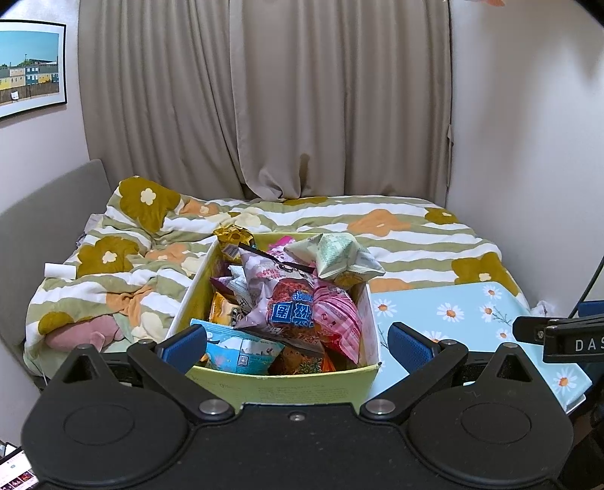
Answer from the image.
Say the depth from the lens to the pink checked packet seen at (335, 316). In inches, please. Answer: 13.1in.
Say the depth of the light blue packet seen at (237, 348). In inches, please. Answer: 12.0in.
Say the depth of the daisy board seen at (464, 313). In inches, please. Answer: 19.0in.
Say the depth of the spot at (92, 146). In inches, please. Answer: 48.3in.
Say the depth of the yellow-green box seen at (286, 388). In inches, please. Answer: 11.0in.
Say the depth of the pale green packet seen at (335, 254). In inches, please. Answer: 13.8in.
